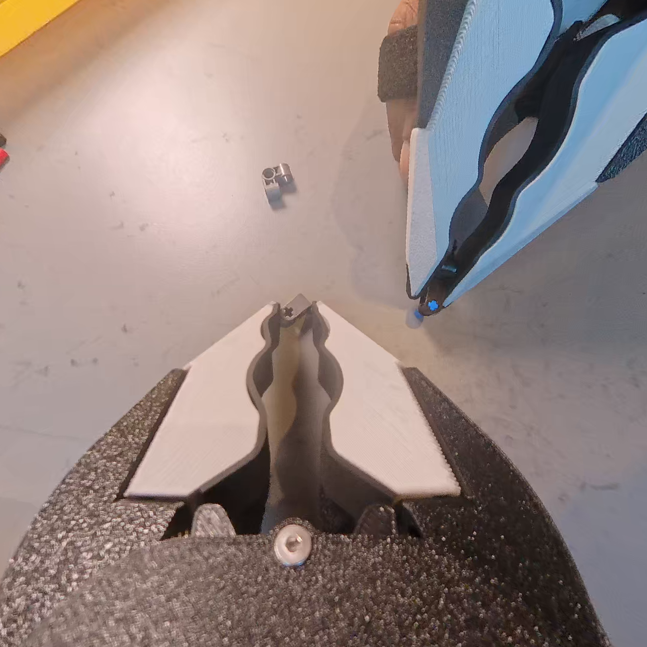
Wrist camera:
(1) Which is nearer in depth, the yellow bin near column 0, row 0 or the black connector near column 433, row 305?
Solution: The black connector
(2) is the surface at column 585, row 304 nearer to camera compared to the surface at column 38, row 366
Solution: No
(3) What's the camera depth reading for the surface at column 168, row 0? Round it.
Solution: 21 cm
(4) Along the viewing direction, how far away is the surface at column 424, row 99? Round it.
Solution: 11 cm
